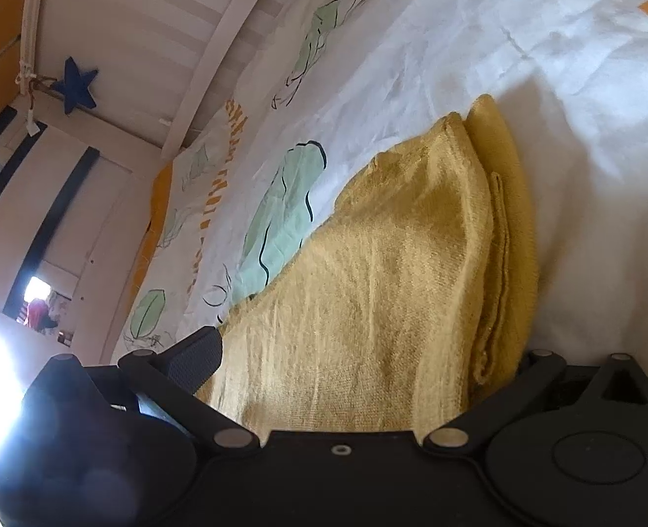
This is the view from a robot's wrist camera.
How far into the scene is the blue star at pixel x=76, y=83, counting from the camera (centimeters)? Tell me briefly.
Looks like 100.8 centimeters.
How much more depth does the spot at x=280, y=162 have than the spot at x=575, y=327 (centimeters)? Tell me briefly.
Around 38.1 centimeters, I think.
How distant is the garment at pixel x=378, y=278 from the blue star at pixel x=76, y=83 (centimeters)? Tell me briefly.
I get 143.3 centimeters.
